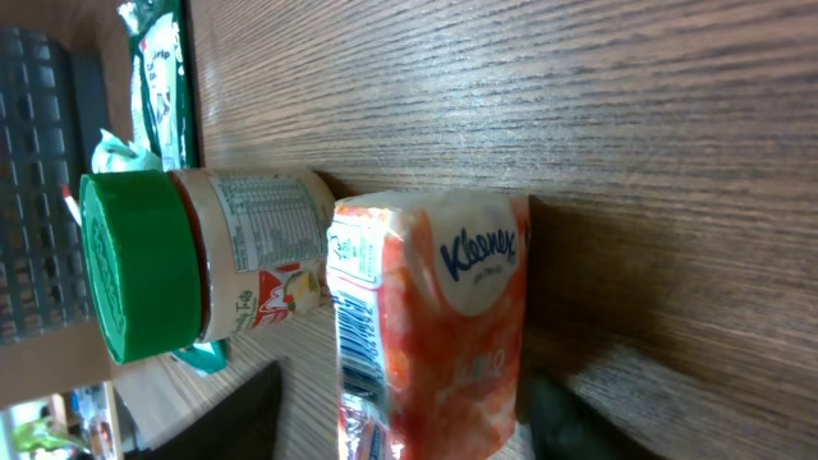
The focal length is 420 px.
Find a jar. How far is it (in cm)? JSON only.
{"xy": [206, 238], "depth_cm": 13.1}
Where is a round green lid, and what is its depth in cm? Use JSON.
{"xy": [137, 235], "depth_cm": 12.1}
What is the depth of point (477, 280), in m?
0.09
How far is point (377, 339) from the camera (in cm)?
8.4
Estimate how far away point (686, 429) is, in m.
0.09
